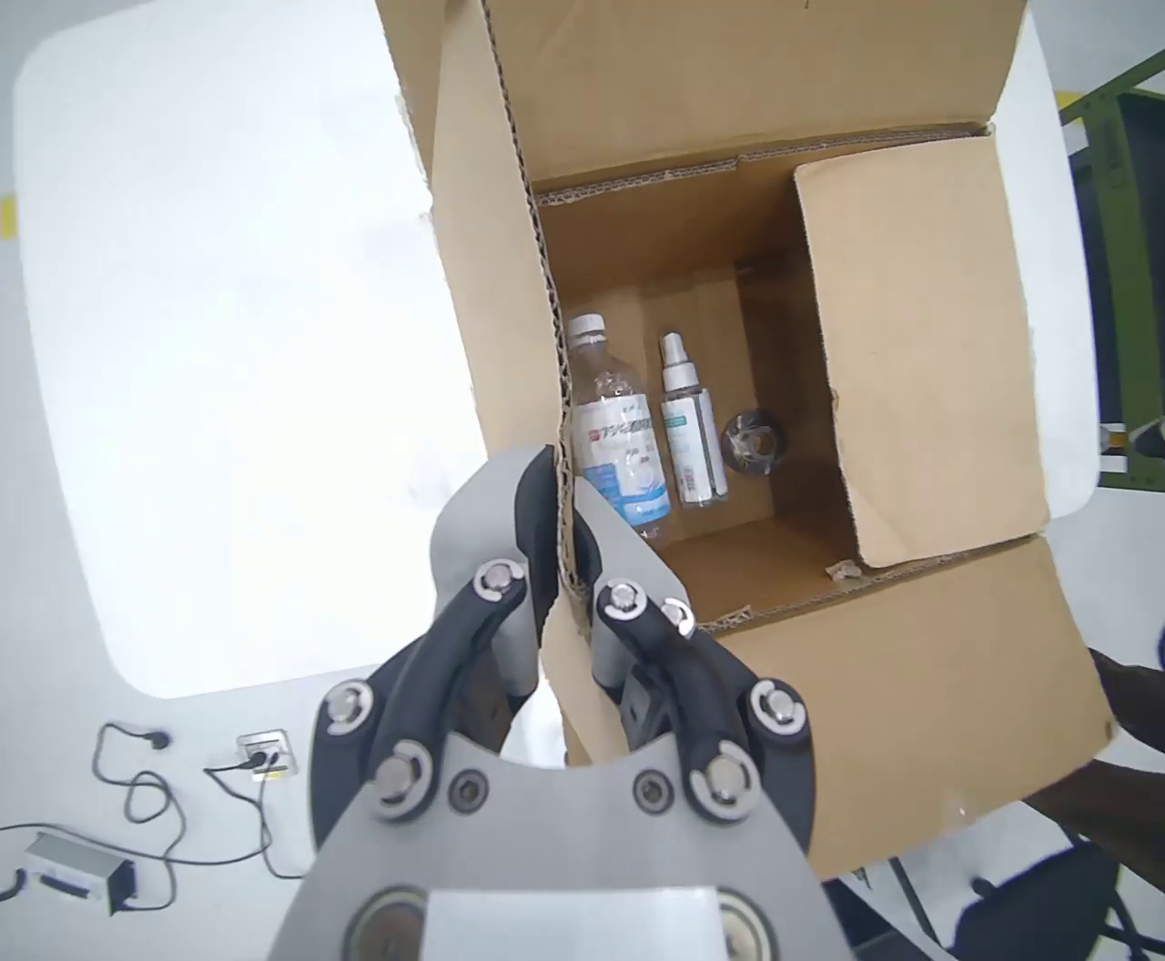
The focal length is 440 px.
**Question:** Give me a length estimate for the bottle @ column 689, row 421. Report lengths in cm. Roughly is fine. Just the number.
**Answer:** 14

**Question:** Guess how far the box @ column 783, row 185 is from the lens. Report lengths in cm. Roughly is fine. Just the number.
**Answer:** 24

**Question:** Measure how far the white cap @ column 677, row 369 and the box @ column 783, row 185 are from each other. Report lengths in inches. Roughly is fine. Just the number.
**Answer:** 5

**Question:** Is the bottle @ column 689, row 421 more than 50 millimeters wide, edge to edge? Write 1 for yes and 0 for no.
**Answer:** 0

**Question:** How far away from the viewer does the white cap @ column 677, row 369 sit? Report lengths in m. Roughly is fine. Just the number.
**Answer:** 0.35

